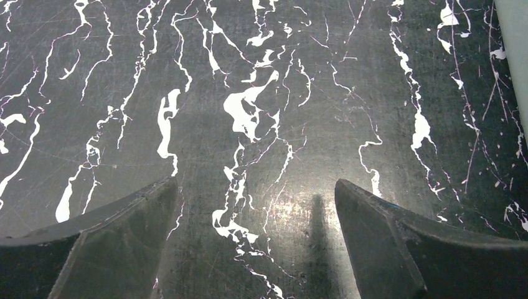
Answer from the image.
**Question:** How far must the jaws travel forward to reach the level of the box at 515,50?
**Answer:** 0.098 m

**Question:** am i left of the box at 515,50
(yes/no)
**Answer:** yes

